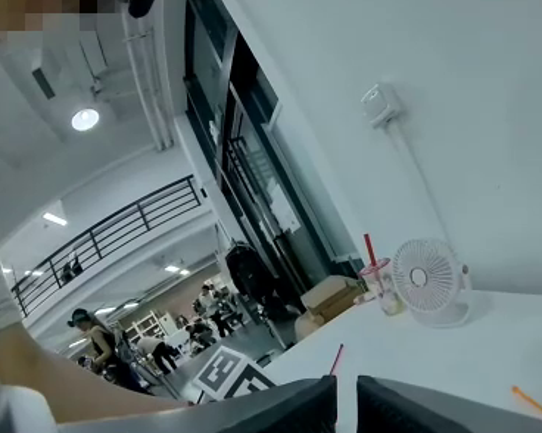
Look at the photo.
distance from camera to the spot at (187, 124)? 15.7 feet
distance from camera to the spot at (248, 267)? 10.6 feet
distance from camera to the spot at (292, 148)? 5.6 feet
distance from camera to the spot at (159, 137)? 17.7 feet
